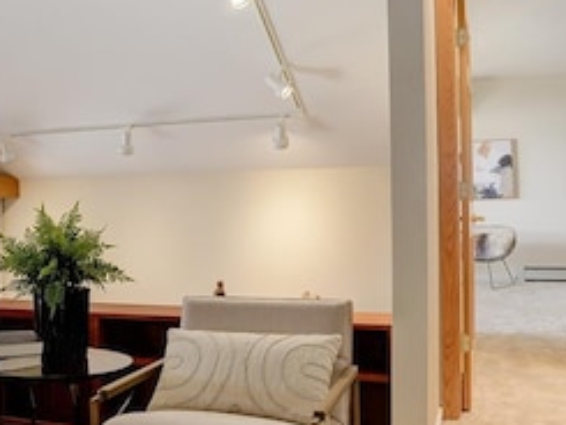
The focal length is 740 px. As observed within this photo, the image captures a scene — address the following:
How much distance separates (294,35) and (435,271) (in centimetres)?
166

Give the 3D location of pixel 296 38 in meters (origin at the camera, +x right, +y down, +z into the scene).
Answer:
(0.06, -1.02, 4.41)

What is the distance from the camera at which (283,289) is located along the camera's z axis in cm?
626

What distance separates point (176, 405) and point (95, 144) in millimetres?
3669

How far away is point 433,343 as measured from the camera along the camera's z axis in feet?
11.2

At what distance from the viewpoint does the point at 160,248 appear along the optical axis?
21.0ft

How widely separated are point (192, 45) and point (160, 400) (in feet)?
8.51

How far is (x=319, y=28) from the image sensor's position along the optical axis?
4.33 meters

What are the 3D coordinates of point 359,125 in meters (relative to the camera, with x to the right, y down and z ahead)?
(0.50, -0.61, 5.39)

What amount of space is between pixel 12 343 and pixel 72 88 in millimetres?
2544

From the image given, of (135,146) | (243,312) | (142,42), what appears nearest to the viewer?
(243,312)

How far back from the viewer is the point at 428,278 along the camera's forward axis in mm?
2969

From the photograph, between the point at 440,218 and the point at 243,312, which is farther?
the point at 440,218

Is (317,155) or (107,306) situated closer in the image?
(107,306)

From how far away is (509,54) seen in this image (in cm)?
923

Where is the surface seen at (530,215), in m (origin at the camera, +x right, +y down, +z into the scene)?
(3.24, 0.05, 10.78)

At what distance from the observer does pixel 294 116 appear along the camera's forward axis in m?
5.23

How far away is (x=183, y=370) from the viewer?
102 inches

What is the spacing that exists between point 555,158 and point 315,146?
5.94 meters

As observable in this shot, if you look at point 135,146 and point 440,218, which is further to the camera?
point 135,146

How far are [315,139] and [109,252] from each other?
88.2 inches

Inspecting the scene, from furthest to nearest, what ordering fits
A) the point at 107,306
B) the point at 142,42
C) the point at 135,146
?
1. the point at 135,146
2. the point at 142,42
3. the point at 107,306

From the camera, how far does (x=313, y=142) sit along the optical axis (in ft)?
18.5
